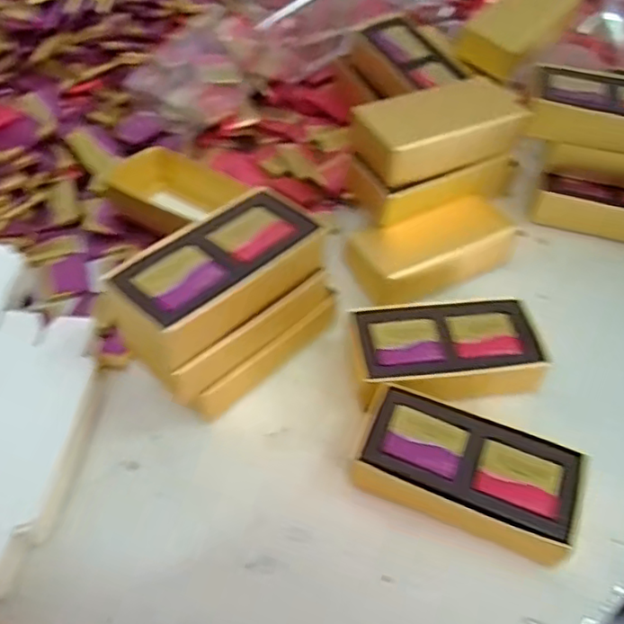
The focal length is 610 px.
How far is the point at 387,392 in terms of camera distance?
346mm

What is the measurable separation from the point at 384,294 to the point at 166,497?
187mm

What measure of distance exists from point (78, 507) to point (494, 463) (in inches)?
8.87

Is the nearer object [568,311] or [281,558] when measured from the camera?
[281,558]

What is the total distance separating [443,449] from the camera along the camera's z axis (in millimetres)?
326

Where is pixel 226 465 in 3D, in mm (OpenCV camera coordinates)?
(-50, 89, 353)

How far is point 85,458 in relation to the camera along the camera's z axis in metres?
0.347

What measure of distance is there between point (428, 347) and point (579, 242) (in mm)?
192

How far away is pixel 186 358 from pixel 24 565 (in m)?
0.134

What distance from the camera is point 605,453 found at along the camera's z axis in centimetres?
35.9

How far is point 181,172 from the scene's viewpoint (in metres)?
0.493

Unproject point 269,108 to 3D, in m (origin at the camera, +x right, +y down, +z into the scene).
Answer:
(-0.040, -0.189, 0.563)

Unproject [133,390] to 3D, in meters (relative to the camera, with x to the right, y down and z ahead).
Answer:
(-0.112, 0.049, 0.380)

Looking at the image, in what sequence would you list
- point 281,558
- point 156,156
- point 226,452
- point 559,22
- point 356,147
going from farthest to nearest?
1. point 559,22
2. point 156,156
3. point 356,147
4. point 226,452
5. point 281,558

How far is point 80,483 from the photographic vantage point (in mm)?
339

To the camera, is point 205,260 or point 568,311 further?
point 568,311

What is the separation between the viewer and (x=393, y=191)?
1.358ft

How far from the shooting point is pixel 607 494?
0.341m

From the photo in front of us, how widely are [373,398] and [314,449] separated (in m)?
0.048

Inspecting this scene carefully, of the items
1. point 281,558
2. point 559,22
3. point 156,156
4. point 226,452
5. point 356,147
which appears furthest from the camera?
point 559,22

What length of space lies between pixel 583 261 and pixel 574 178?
0.065 meters

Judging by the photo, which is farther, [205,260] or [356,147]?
[356,147]

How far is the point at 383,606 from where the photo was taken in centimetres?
30.6
